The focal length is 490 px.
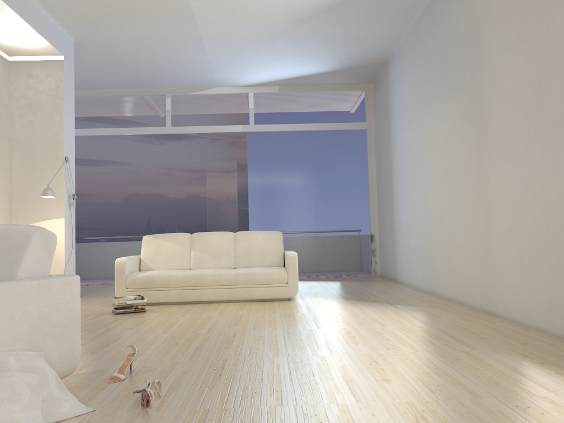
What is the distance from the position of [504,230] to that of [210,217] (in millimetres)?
5786

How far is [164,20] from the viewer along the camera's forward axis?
626cm

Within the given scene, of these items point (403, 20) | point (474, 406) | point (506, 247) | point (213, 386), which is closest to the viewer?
point (474, 406)

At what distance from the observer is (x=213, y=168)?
355 inches

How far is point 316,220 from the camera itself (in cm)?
902

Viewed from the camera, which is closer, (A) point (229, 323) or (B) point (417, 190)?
(A) point (229, 323)

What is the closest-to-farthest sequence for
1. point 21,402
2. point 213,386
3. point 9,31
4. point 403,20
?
point 21,402 < point 213,386 < point 9,31 < point 403,20

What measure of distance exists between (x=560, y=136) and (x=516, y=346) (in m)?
1.45

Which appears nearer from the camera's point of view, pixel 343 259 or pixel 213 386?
pixel 213 386

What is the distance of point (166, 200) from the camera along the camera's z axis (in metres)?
14.4

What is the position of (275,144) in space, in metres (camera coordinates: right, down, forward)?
(-0.12, -1.25, 9.08)

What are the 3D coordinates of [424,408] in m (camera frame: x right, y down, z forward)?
(0.60, 0.84, 2.07)

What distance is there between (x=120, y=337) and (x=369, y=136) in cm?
647

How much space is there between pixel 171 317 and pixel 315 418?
3046 millimetres

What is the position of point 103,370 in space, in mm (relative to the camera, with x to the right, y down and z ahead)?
(-1043, 930, 2859)

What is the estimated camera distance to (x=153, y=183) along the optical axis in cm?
1414

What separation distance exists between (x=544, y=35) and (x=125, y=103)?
7.94 metres

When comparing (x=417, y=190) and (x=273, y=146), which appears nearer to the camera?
(x=417, y=190)

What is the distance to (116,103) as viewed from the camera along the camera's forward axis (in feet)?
31.7

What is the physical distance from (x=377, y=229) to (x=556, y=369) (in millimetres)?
6432

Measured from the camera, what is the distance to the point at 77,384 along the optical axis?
2.58 m

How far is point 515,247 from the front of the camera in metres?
4.00

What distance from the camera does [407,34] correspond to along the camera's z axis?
6.83m
